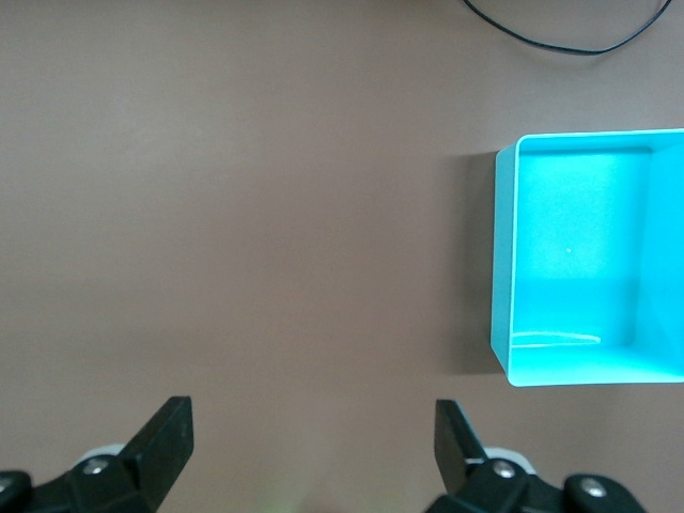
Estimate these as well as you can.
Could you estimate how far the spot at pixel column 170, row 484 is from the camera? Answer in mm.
129
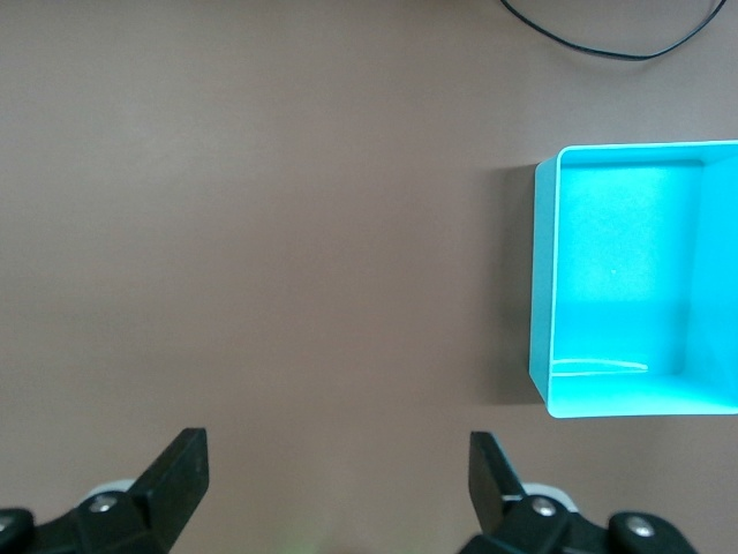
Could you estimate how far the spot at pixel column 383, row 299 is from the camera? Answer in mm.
622
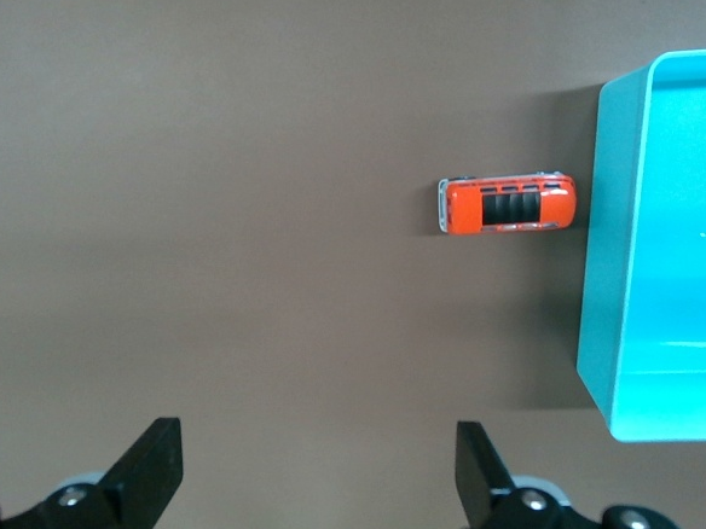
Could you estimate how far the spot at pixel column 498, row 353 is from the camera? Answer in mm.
503
